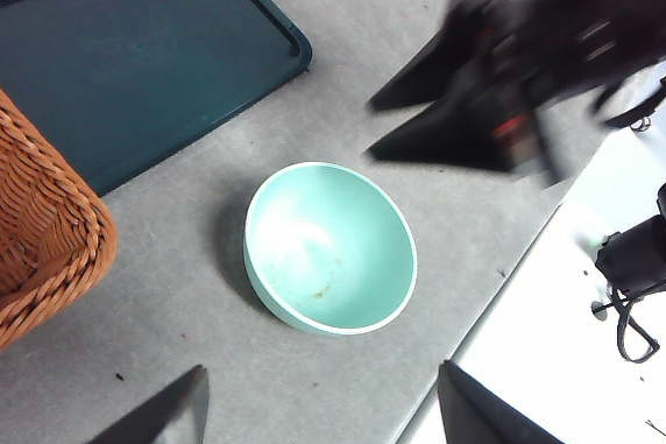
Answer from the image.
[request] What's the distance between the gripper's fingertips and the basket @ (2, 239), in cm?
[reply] 26.0 cm
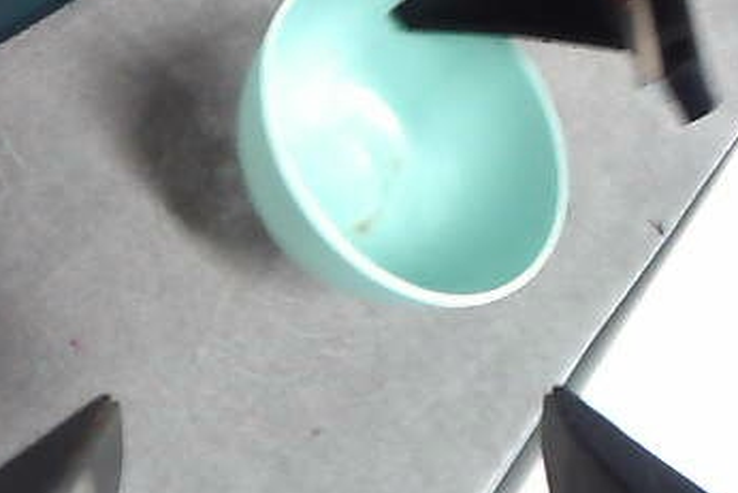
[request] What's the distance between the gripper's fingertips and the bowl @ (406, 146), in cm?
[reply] 26.6 cm
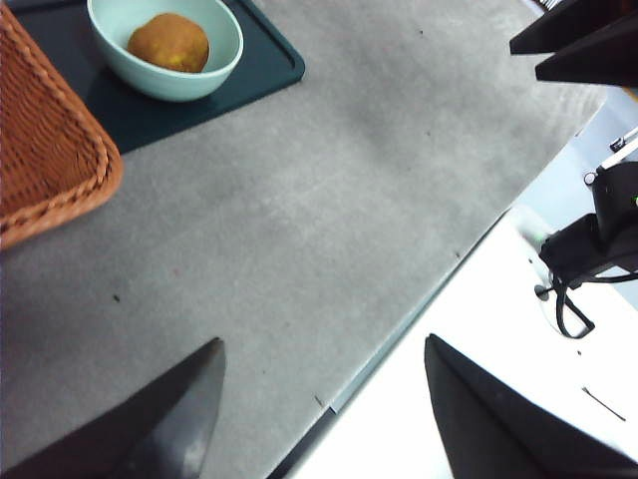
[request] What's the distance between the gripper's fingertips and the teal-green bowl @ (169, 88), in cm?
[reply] 30.5 cm
